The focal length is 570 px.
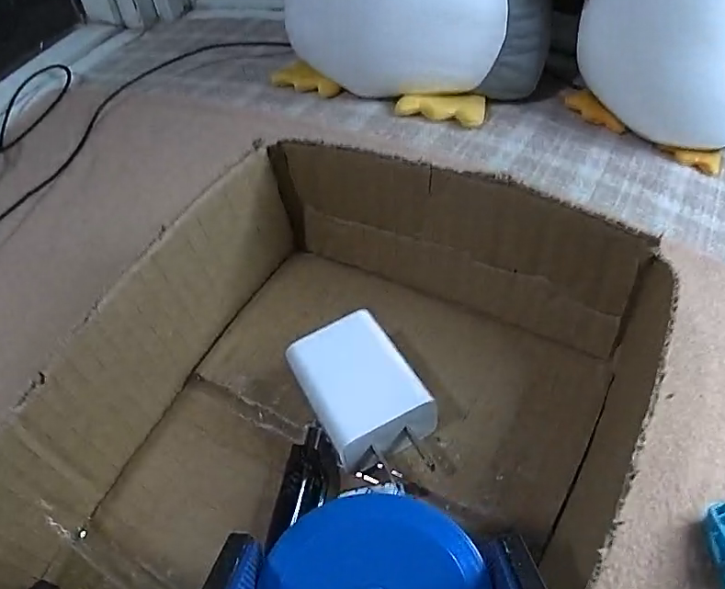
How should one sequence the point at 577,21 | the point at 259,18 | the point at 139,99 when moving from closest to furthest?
the point at 577,21, the point at 139,99, the point at 259,18

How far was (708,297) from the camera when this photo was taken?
0.762 feet

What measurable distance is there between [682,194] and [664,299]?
16.6 centimetres

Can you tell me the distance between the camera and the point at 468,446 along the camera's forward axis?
7.53 inches

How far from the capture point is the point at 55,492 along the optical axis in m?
0.176

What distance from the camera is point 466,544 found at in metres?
0.103

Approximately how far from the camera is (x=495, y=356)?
8.48 inches

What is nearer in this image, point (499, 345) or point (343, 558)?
point (343, 558)

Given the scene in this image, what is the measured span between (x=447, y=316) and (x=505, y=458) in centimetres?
6.7

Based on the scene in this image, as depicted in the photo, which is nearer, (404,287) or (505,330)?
(505,330)

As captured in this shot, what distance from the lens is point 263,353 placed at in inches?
9.01

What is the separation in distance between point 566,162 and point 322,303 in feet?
0.551

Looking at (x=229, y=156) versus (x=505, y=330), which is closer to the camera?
(x=505, y=330)

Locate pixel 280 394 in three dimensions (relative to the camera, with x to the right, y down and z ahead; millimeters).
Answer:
(-32, 38, 215)

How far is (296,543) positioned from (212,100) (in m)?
0.362

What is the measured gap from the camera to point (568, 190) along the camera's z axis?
11.41 inches

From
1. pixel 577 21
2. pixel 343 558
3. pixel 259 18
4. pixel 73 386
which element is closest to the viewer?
pixel 343 558

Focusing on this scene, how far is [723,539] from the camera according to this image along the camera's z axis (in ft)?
0.492

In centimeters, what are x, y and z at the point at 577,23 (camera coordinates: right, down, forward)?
(13.6, -18.3, 32.3)

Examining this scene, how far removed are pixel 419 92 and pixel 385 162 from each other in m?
0.157

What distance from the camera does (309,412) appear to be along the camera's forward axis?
20.9cm

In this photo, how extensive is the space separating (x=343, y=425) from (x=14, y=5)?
57.0cm

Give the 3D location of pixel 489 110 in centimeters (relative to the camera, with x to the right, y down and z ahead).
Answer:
(8.0, -12.1, 34.8)
